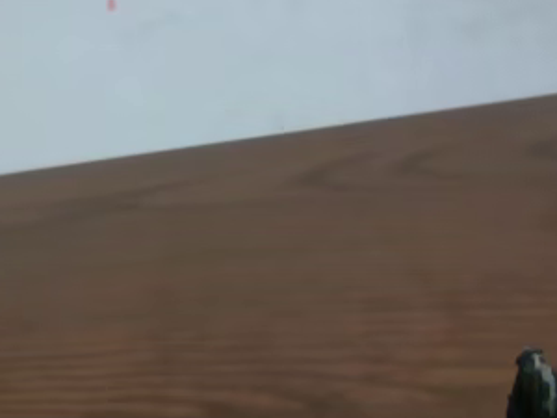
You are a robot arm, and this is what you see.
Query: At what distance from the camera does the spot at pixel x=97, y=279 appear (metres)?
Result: about 0.476 m
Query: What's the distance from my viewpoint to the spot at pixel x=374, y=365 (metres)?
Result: about 0.366 m
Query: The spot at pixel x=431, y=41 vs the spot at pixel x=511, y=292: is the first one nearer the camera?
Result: no
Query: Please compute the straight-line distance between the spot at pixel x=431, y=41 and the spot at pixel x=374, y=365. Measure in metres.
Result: about 0.341 m
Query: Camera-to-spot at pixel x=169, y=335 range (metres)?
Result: about 0.411 m
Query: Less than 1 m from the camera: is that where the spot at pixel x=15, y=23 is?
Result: yes
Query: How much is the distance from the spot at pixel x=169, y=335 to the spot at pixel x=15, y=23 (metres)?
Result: about 0.366 m
